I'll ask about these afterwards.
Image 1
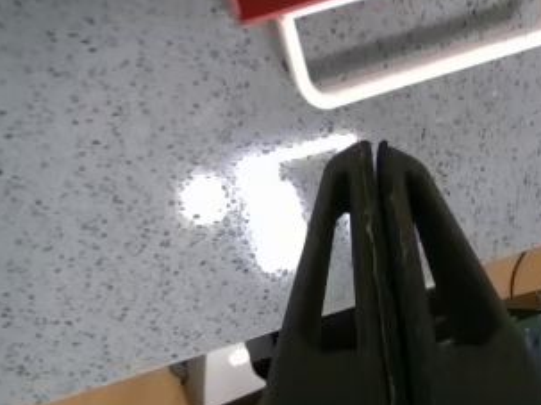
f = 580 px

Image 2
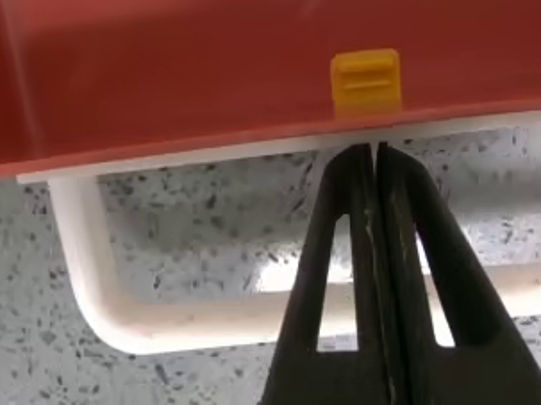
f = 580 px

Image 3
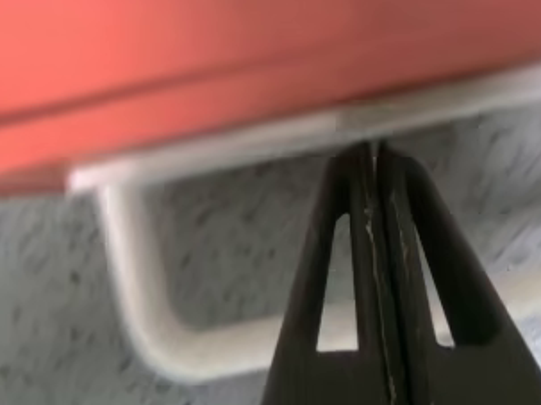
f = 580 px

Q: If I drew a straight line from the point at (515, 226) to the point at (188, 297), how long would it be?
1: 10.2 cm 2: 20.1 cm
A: 1
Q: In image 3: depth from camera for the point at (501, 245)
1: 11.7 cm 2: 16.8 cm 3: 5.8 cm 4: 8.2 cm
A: 2
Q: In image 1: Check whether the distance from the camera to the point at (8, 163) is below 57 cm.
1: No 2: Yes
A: 2
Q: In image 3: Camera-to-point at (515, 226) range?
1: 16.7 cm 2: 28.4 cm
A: 1
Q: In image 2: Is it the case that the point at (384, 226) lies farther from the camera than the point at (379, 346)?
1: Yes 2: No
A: 1
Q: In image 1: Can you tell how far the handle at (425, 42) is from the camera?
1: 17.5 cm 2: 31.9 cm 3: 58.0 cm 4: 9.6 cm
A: 2
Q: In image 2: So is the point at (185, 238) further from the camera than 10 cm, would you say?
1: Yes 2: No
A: 1
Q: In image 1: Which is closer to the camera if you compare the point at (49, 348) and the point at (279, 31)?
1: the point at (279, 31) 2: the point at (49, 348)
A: 1
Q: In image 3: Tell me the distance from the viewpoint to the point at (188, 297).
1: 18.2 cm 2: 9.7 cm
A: 1
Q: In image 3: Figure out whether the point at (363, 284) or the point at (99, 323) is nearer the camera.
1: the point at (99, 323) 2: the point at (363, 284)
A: 2
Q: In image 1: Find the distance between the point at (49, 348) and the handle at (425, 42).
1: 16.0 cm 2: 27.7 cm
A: 2
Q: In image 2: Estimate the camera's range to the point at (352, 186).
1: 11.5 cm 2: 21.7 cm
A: 1
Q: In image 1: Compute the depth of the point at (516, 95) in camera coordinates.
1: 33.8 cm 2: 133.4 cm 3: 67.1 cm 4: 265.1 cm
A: 1
